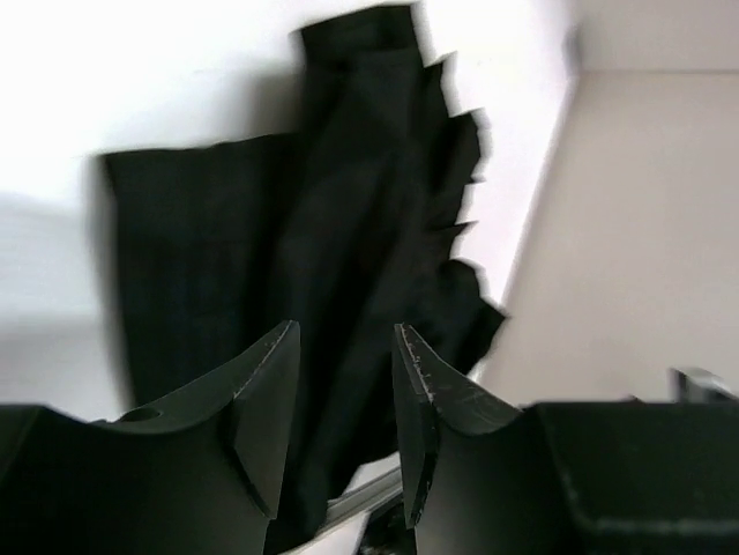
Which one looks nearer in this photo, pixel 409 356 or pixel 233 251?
pixel 409 356

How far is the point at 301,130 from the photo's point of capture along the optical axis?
0.856 ft

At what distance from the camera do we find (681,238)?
0.719m

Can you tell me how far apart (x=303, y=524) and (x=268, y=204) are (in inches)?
8.98

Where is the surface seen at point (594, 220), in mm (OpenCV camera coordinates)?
(407, -107, 786)

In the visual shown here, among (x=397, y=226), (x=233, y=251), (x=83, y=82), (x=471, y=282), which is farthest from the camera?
(x=471, y=282)

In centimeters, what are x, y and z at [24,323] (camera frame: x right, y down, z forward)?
(-13.5, 1.7, 18.0)

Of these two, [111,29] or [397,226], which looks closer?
[111,29]

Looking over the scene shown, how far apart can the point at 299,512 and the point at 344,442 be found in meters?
0.063

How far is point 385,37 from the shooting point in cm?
29.8

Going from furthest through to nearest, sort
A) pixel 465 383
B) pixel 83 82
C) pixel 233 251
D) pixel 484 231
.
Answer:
pixel 484 231 > pixel 233 251 > pixel 83 82 > pixel 465 383

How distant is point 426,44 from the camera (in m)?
0.363

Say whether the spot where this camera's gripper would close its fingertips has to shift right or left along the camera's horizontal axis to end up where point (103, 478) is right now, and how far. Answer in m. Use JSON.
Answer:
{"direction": "left", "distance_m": 0.021}

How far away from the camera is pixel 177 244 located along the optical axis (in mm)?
215

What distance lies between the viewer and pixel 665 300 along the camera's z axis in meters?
0.721

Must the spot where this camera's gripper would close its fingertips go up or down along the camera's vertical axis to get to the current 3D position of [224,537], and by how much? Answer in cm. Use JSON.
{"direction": "down", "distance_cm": 2.7}

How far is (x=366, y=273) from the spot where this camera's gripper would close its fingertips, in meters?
0.164

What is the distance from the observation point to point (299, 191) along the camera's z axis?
0.249 meters

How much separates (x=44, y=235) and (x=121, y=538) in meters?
0.168

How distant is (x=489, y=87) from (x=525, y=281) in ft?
1.428

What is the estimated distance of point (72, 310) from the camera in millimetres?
194

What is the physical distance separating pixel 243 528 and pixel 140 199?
6.28 inches

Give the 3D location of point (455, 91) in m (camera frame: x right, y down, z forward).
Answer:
(0.090, -0.180, 0.428)

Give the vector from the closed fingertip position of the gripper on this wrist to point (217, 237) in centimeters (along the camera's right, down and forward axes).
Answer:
(-6.8, -4.0, 8.4)

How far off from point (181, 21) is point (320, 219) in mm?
118

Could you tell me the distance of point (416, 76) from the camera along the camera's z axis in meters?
0.305

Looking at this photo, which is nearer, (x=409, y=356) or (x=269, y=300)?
(x=409, y=356)
